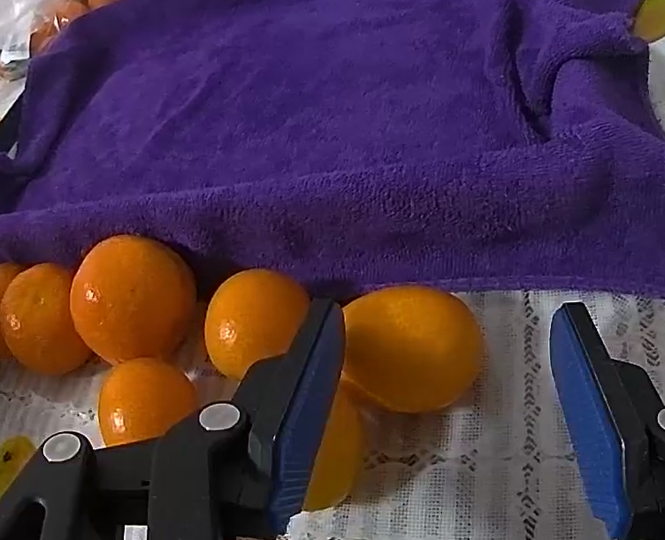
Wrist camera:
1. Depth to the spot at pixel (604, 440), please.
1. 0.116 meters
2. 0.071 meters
2.
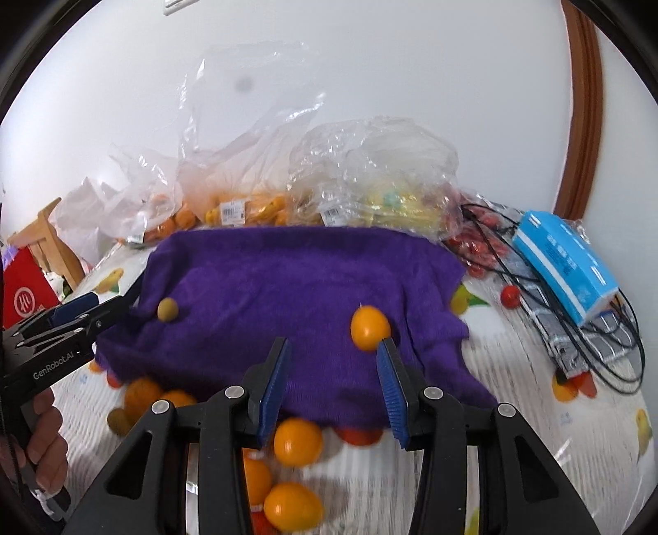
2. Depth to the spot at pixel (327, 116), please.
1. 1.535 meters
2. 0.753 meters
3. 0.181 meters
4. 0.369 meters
4.
